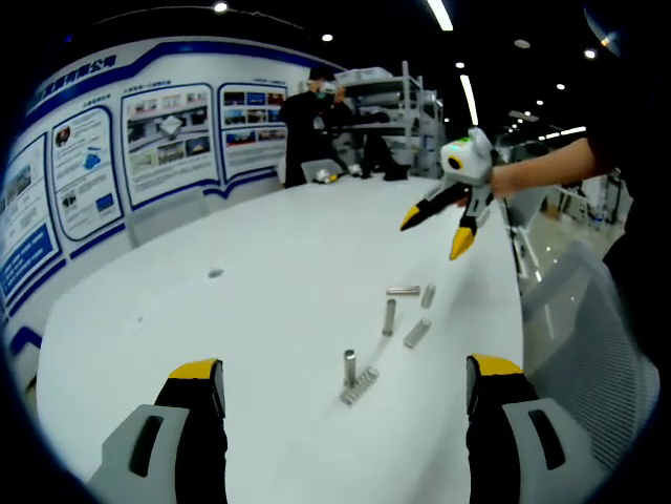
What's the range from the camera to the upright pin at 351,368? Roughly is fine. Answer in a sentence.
In camera coordinates, the upright pin at 351,368 has a depth of 21 cm.

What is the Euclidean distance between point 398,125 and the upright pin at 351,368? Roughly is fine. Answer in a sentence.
In the real scene, point 398,125 and the upright pin at 351,368 are separated by 236 cm, point to point.

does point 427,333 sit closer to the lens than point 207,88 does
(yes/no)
yes

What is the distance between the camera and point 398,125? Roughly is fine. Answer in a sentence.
Seen from the camera, point 398,125 lies at a depth of 196 cm.

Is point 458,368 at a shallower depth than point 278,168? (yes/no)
yes

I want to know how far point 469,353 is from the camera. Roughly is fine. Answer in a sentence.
The z-distance from the camera to point 469,353 is 25 cm.

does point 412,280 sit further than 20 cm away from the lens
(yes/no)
yes

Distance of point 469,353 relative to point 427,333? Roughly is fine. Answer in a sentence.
The distance of point 427,333 from point 469,353 is about 7 cm.

